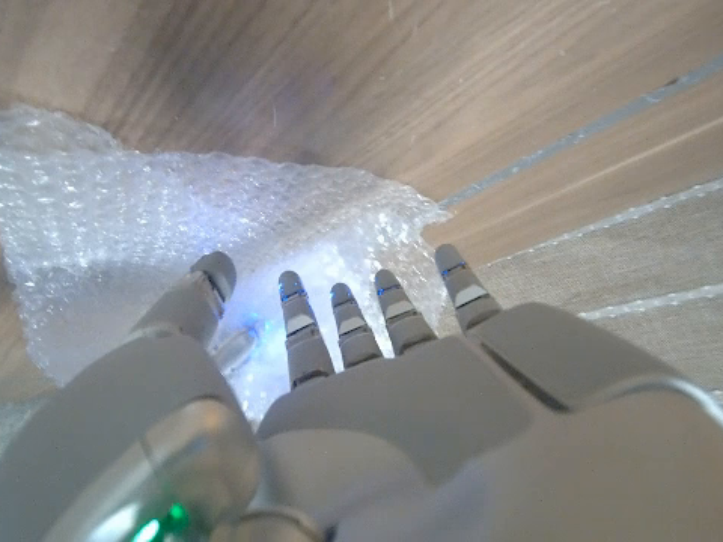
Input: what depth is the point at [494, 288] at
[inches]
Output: 21.7
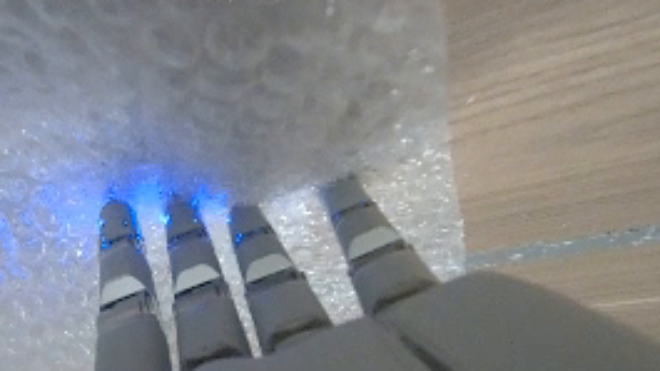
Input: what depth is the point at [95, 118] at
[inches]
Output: 4.2
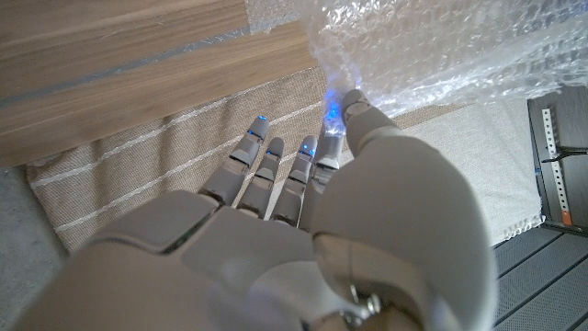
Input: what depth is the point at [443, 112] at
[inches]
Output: 29.4
